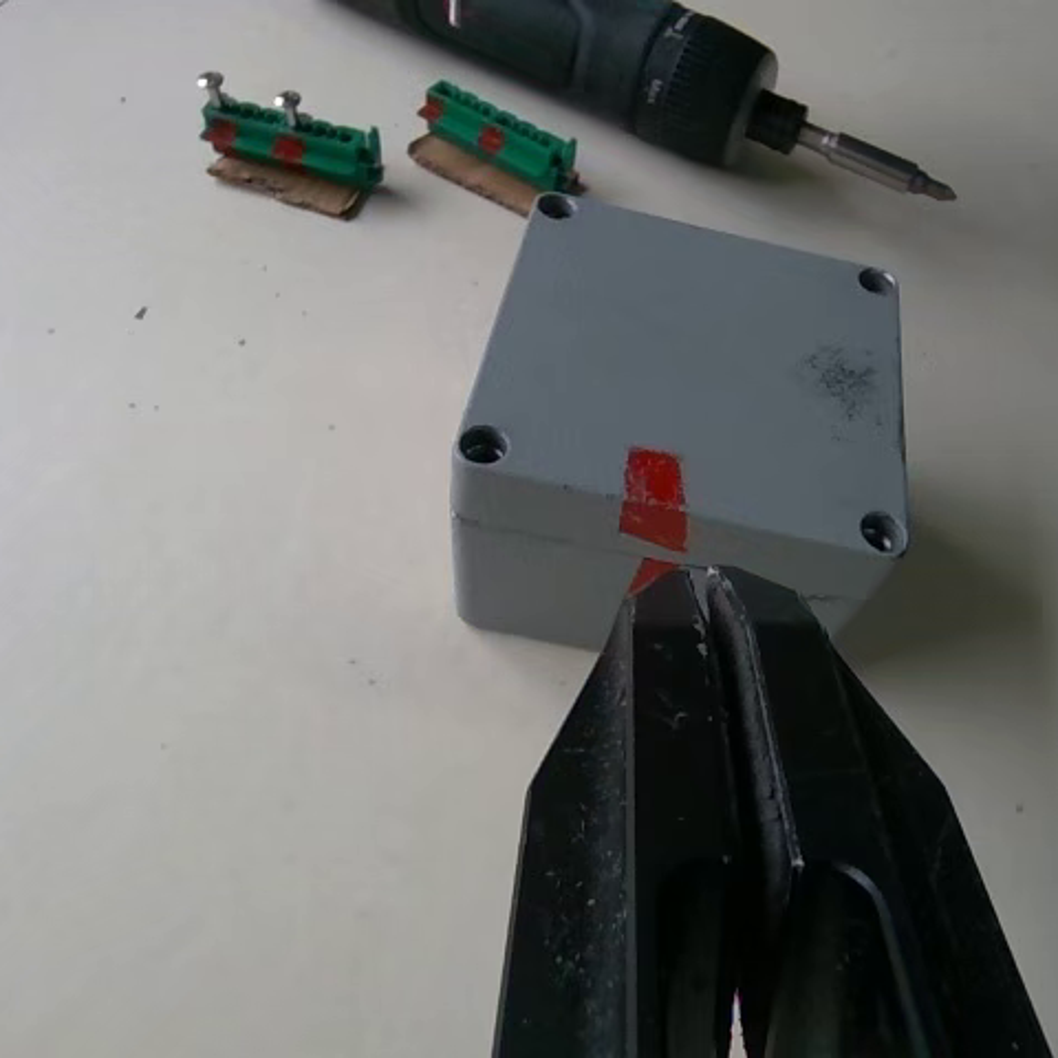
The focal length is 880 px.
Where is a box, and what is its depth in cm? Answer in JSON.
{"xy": [686, 402], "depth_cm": 15.2}
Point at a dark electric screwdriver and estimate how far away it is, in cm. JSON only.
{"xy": [660, 67], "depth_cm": 25.4}
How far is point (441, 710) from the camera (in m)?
0.175
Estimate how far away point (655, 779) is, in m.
0.063
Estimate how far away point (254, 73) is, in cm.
27.1
